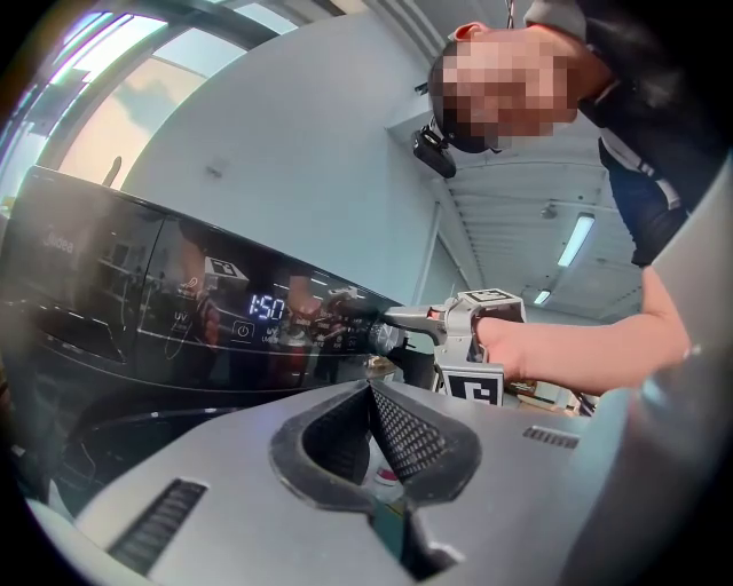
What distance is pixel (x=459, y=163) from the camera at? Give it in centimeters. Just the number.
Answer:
152.1
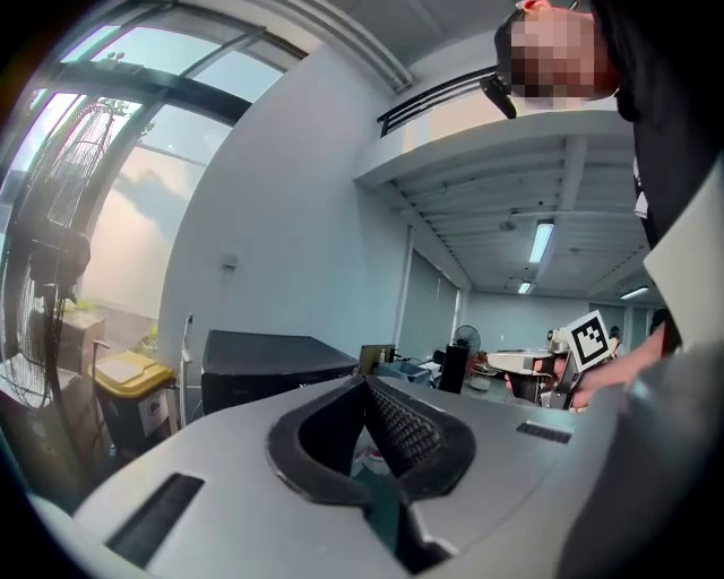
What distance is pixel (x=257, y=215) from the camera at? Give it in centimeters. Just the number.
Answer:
100.7
